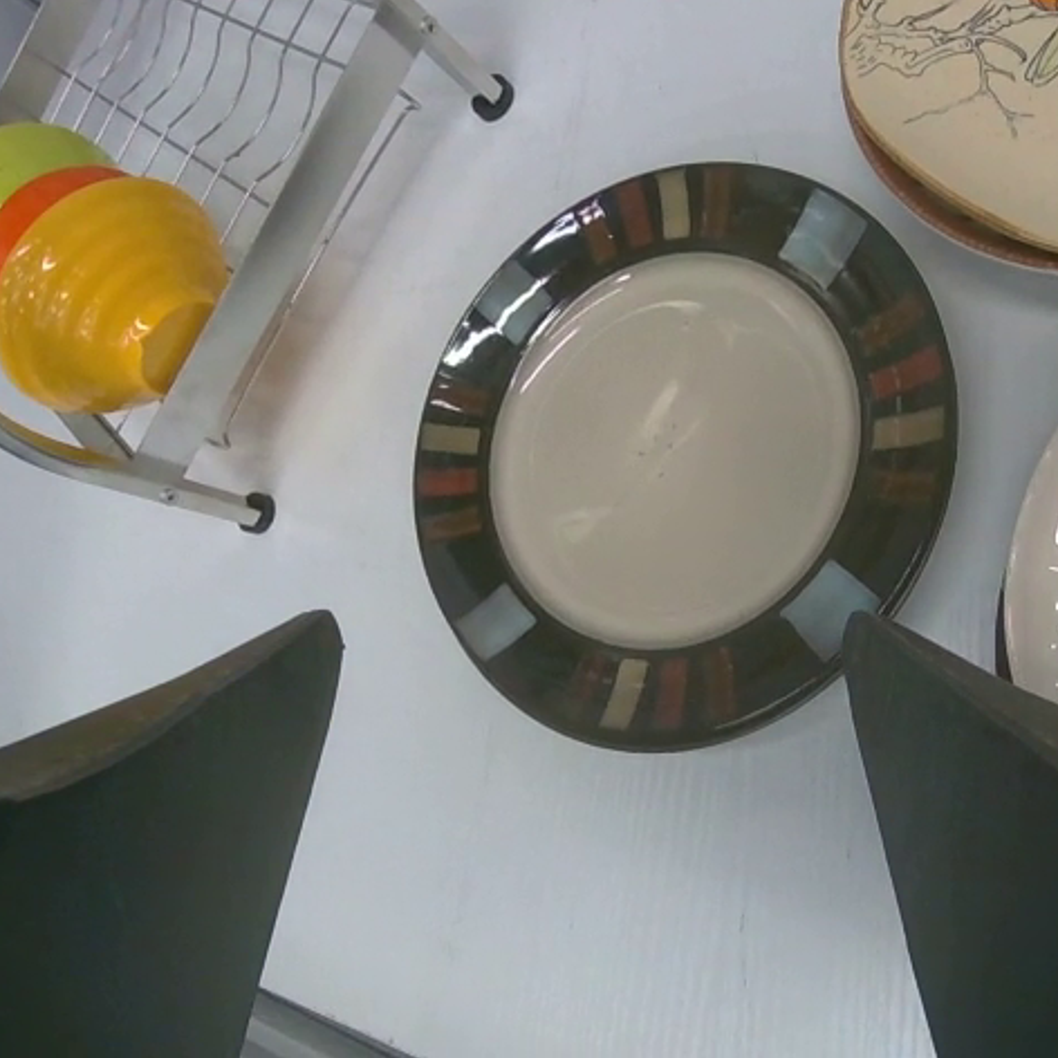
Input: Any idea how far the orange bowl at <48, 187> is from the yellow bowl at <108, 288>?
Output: Looks like 2.9 inches.
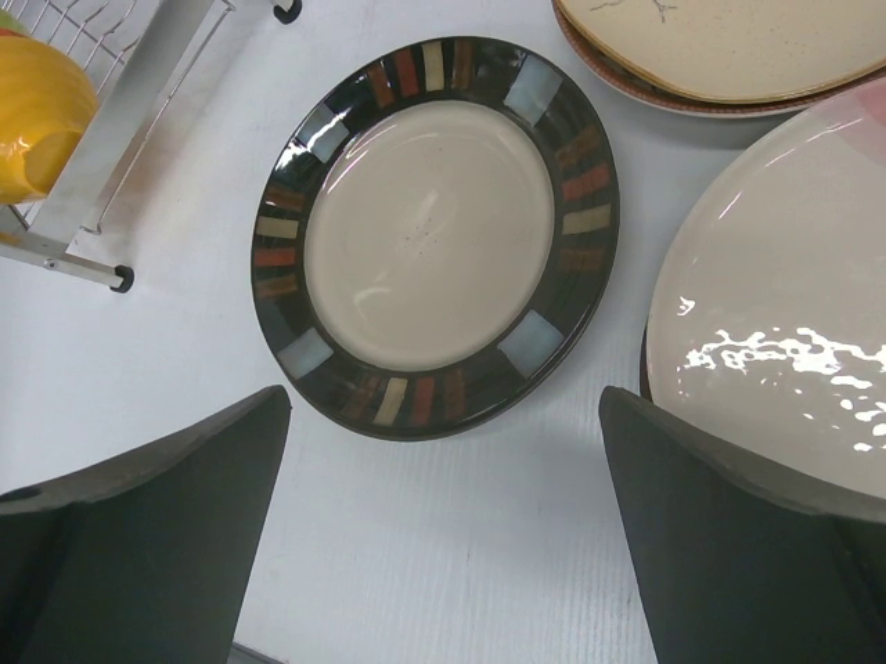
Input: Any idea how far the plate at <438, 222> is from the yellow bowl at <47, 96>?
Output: Looks like 11.1 inches.
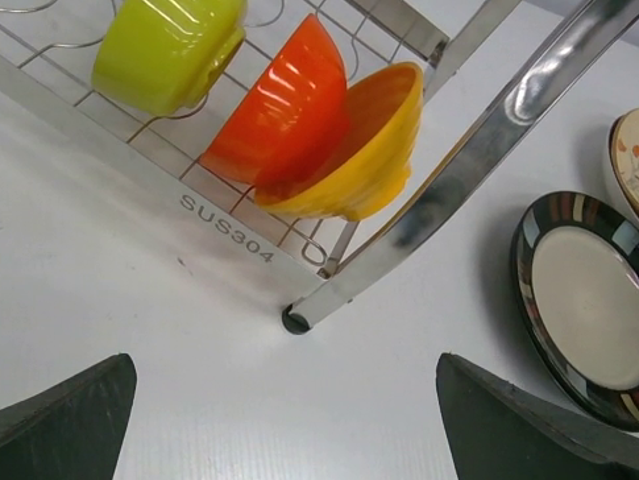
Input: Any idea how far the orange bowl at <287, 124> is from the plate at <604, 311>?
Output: Looks like 14.5 inches.
